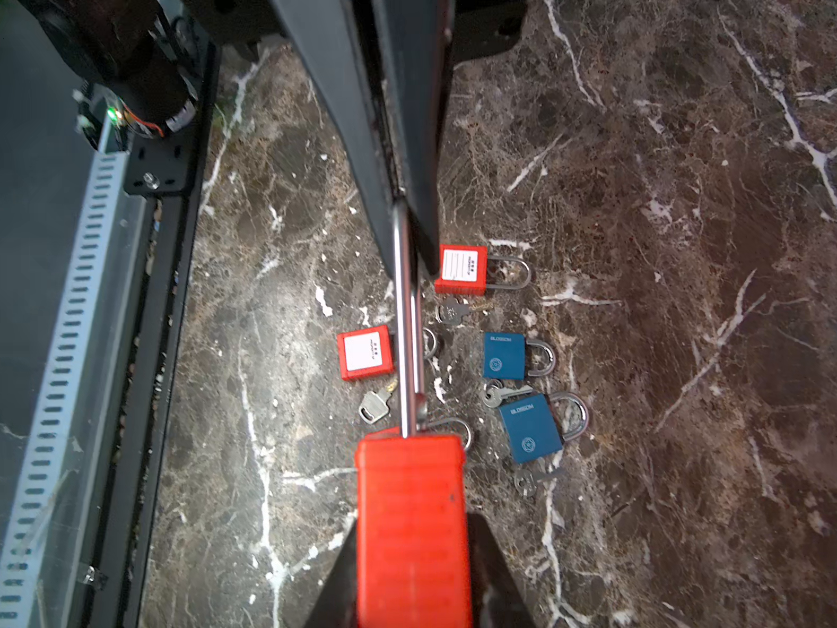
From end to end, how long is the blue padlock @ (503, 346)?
0.065 m
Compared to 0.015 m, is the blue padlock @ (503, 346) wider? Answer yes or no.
yes
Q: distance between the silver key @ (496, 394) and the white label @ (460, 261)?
0.113 m
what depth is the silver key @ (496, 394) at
0.308 m
